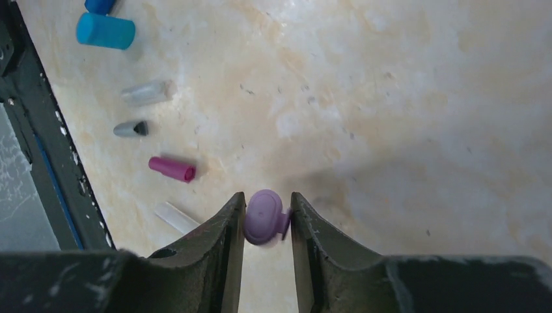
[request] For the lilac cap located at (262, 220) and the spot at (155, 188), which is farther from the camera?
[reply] spot at (155, 188)
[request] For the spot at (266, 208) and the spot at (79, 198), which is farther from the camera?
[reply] spot at (79, 198)
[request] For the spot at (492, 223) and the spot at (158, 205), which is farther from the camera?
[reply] spot at (158, 205)
